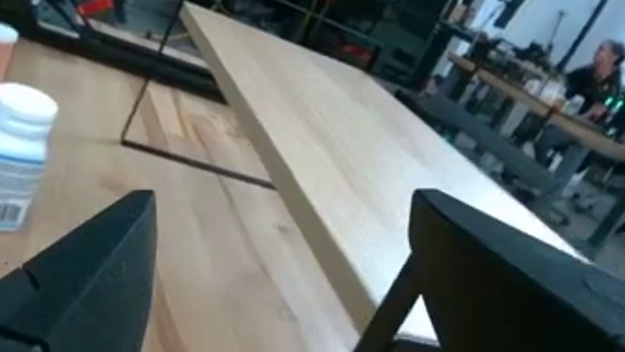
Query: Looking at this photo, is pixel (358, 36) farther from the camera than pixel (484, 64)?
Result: Yes
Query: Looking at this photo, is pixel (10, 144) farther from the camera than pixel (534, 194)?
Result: No
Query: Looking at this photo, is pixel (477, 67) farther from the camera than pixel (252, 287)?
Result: Yes
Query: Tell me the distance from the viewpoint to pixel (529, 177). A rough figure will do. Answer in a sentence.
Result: The depth at pixel (529, 177) is 332cm.
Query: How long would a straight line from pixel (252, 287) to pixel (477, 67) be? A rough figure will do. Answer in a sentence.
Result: The estimated distance from pixel (477, 67) to pixel (252, 287) is 325cm.
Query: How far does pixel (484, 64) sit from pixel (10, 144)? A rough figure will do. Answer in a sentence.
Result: Pixel (10, 144) and pixel (484, 64) are 340cm apart.
